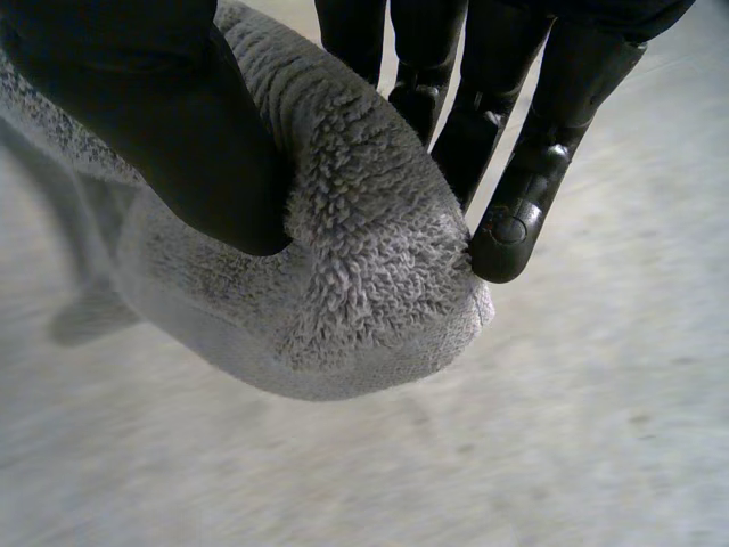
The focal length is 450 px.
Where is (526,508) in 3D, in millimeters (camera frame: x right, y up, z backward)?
(200, -287, -535)

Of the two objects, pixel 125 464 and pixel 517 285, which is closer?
pixel 125 464

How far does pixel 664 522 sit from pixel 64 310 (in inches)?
30.58

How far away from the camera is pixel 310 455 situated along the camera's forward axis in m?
0.503

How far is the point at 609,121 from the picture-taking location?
2.737 feet

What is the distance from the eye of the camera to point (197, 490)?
466mm

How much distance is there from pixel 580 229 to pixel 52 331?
29.26 inches

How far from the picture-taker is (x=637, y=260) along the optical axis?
0.724 m

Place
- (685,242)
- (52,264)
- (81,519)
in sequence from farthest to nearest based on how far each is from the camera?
(685,242) > (52,264) > (81,519)

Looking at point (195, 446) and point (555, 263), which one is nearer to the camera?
point (195, 446)

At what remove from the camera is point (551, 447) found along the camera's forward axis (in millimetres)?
572

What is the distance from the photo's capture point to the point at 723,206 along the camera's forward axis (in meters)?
0.821

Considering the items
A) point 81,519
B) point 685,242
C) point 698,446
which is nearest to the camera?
point 81,519

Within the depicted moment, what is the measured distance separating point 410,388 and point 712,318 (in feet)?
1.745

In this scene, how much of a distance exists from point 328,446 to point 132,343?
0.251 m

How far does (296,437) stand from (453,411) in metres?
0.196

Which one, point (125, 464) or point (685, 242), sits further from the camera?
point (685, 242)

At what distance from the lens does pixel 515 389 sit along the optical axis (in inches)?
23.21

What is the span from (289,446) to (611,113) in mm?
818

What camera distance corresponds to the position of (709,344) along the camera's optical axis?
693mm

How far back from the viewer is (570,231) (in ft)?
2.339

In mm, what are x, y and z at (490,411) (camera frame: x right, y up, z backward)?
(165, -181, -570)

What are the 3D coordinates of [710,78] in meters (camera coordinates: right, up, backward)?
(0.754, 0.413, -0.959)
